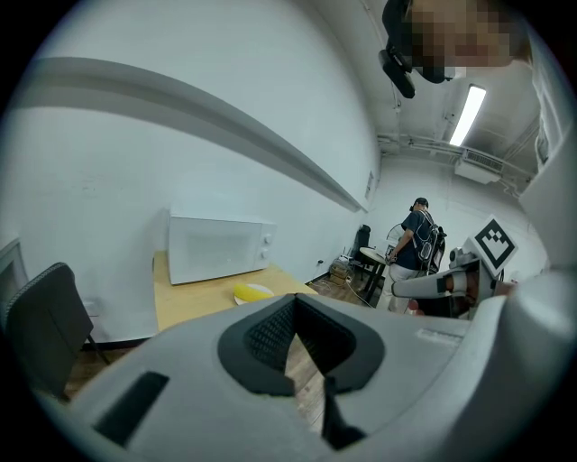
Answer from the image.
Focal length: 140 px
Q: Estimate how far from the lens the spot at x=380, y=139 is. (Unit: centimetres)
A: 235.0 centimetres
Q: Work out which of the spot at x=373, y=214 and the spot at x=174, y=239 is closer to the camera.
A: The spot at x=174, y=239
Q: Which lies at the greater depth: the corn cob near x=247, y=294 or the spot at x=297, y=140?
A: The spot at x=297, y=140
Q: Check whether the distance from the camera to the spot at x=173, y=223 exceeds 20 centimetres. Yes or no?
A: Yes
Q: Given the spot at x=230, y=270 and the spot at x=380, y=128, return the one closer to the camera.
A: The spot at x=230, y=270
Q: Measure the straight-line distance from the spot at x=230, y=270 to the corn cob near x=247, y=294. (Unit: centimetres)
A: 15.5 centimetres
